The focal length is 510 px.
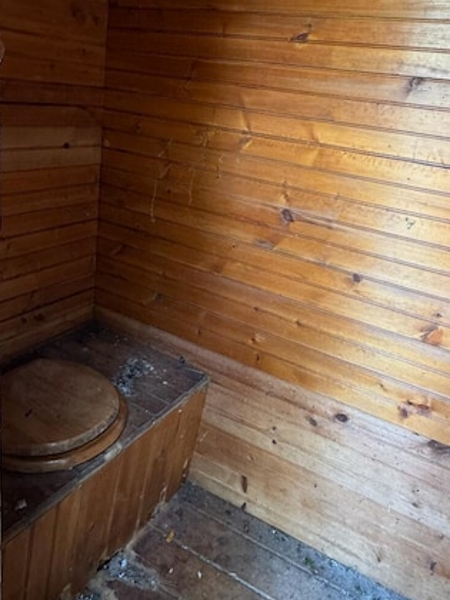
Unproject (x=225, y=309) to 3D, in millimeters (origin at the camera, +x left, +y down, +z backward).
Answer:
(-9, 12, -1915)

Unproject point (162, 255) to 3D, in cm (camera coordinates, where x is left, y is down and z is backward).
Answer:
(24, -20, -203)

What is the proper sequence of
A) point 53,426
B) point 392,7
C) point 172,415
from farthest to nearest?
1. point 172,415
2. point 53,426
3. point 392,7

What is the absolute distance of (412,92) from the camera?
4.26 feet

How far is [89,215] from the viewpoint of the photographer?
2.14 metres

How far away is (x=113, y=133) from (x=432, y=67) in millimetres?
1269

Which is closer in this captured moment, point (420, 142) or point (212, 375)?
point (420, 142)

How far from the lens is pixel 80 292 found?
2.22m

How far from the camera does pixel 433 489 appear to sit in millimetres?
1615

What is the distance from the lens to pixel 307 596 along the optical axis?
1.79 meters

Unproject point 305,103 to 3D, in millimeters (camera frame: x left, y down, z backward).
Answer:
(-257, -633, -1508)

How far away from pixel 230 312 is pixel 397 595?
1052 mm

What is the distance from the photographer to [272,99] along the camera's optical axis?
1.57 metres

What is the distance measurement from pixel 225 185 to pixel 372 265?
60cm

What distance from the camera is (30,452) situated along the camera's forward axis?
1513 millimetres

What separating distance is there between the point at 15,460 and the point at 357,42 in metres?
1.51

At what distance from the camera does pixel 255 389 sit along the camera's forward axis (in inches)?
75.6

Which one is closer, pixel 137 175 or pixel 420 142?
pixel 420 142

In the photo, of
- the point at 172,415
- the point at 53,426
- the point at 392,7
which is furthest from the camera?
the point at 172,415

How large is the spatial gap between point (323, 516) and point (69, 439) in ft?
2.98

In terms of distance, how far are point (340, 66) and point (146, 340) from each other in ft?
4.36

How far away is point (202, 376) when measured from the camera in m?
2.02

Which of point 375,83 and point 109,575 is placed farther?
point 109,575
